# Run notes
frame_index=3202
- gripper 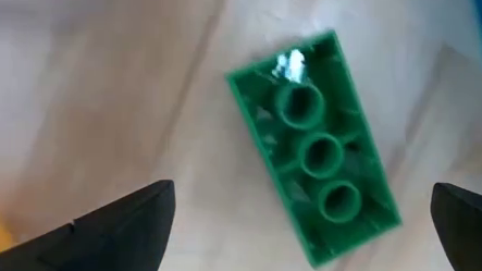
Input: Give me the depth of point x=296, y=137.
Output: 10.2 cm
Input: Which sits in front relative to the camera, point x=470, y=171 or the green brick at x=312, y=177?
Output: the green brick at x=312, y=177
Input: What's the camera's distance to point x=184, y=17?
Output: 11.3 cm
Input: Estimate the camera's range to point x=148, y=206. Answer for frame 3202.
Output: 9.1 cm
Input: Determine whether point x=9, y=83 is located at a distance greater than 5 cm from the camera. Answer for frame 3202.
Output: yes
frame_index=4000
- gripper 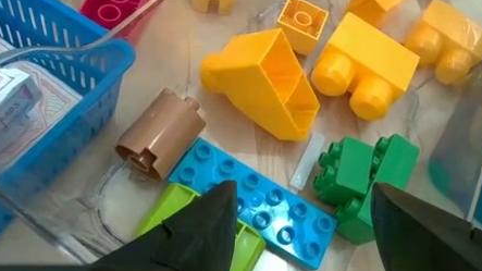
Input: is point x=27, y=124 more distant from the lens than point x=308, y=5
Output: no
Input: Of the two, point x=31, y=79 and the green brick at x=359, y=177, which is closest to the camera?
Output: point x=31, y=79
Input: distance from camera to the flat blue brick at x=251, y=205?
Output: 19.9 cm
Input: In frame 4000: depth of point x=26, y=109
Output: 17.4 cm
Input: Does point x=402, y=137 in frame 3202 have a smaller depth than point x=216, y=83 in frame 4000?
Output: yes
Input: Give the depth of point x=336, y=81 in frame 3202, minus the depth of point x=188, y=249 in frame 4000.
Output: 3.3 cm
